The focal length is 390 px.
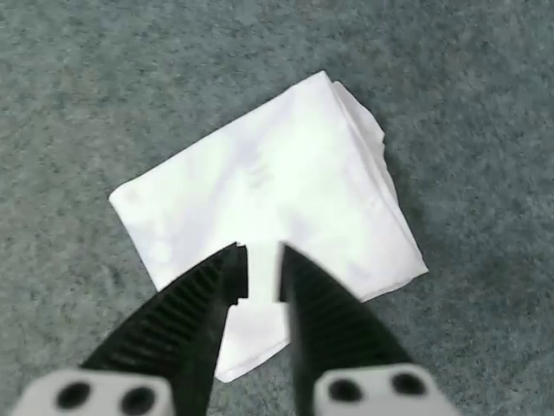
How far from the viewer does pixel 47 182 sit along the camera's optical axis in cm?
28.0

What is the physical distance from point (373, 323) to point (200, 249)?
0.566ft

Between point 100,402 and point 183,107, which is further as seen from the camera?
point 183,107

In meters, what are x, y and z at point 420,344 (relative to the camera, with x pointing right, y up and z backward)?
(0.097, -0.092, -0.258)

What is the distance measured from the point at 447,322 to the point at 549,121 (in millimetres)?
146

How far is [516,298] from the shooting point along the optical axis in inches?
9.98

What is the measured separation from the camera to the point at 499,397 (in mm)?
254

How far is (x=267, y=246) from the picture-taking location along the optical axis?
0.248m

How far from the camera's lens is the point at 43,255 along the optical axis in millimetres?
279

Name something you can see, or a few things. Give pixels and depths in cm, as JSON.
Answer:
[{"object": "folded white shirt", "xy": [277, 191], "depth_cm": 24.7}]

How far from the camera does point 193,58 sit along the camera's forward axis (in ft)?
0.898

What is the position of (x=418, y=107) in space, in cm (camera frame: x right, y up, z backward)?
(9.7, 6.3, -26.1)

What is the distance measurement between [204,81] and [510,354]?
27.1 centimetres

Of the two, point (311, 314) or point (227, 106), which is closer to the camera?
point (311, 314)

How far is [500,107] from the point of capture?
257mm

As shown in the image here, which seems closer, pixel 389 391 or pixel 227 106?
pixel 389 391

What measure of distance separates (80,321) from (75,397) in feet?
0.757

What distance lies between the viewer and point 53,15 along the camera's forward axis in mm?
282
